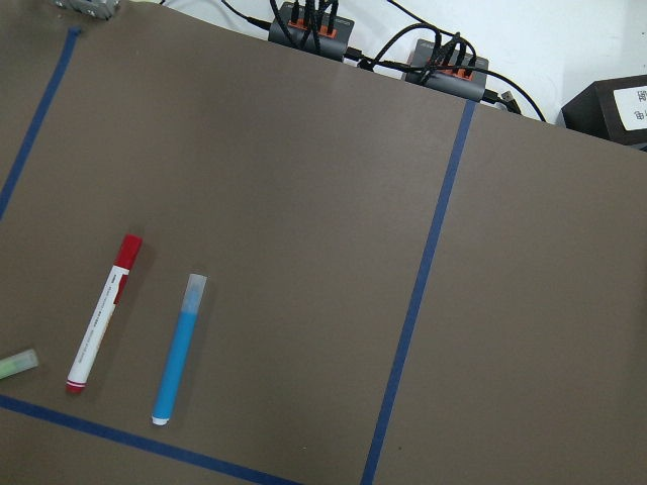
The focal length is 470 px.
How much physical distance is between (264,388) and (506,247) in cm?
26.7

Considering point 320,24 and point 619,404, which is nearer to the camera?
point 619,404

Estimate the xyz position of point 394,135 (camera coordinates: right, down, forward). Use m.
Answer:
(0.071, -0.105, 0.467)

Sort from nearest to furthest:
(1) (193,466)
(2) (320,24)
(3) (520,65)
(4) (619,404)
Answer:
(1) (193,466)
(4) (619,404)
(2) (320,24)
(3) (520,65)

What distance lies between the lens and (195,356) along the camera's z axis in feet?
1.38

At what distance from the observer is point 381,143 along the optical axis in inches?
18.28

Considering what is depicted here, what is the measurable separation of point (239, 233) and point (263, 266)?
0.04 metres

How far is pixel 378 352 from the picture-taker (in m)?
0.43

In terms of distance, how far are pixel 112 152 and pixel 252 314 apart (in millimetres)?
206

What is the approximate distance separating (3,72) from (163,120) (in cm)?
16.4

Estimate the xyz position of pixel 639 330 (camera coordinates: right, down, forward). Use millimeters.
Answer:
(305, 87, 449)

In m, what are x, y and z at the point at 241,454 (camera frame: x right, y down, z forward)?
(-0.073, 0.188, 0.409)

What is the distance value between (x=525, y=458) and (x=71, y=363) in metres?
0.42

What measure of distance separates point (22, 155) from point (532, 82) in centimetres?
58.6

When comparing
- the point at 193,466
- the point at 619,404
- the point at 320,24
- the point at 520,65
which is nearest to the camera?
the point at 193,466

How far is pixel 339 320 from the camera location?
1.422 ft

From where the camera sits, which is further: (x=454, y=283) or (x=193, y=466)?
(x=454, y=283)

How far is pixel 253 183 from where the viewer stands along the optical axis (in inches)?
17.73

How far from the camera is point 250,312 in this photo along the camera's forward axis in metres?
0.43

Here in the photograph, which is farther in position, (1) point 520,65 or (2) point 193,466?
(1) point 520,65

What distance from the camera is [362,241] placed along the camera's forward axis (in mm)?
447

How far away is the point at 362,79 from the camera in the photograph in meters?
0.47

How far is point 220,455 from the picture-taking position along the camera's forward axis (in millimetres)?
408
